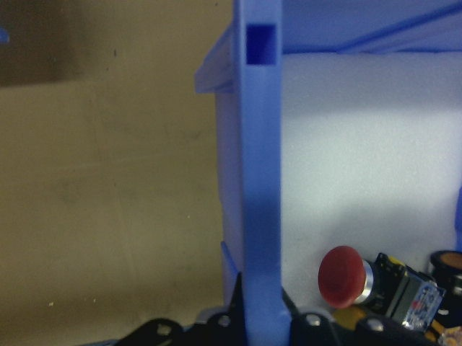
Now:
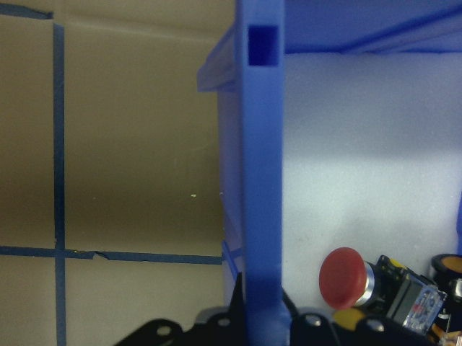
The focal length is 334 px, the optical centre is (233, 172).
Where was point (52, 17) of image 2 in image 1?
out of view
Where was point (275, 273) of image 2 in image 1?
moved
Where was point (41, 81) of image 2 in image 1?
out of view
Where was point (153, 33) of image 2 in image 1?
out of view
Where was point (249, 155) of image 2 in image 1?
moved
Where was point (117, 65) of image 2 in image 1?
out of view
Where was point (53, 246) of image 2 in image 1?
out of view
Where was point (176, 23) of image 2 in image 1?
out of view
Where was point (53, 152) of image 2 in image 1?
out of view
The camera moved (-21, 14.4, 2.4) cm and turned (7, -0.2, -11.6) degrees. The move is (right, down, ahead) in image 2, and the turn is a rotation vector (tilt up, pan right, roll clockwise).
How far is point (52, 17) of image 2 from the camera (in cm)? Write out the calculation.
Match in image 1: out of view, so can't triangulate
Depth by eye ~ 31.1 cm
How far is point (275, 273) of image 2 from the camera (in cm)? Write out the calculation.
Match in image 1: it moved, so can't triangulate
Depth by eye ~ 11.3 cm
